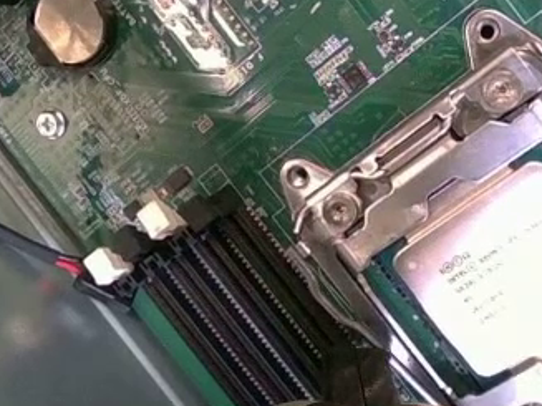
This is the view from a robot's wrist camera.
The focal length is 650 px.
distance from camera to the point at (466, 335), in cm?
15.4
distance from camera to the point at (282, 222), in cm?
16.9
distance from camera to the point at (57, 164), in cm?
18.4
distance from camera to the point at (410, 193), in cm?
15.1
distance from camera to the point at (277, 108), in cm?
16.3
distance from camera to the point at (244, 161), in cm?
16.8
